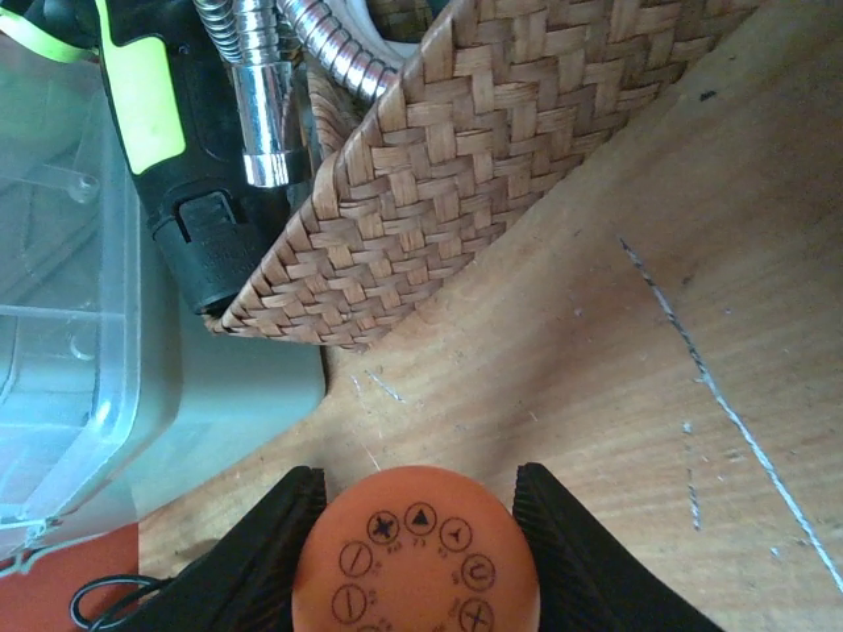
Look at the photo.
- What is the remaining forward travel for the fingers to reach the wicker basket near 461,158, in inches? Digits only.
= 3.9
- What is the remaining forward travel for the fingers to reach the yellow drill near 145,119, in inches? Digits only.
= 5.3
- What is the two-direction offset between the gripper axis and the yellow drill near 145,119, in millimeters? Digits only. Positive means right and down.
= [-107, -51]
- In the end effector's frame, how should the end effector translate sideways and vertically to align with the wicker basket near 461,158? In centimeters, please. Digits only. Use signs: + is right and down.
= [+1.1, -4.3]
